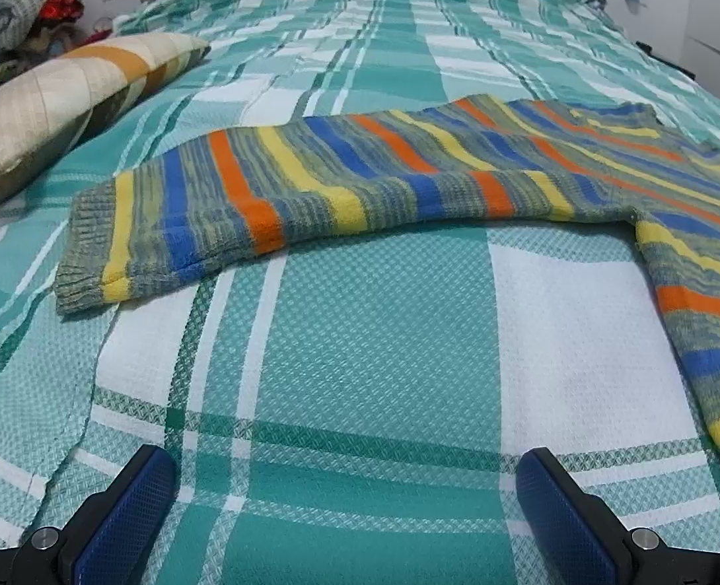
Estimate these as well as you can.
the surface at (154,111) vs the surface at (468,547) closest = The surface at (468,547)
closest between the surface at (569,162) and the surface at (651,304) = The surface at (651,304)
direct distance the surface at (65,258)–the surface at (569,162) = 9.3 in
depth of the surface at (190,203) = 5.9 in
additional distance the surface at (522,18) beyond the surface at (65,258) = 31.2 in
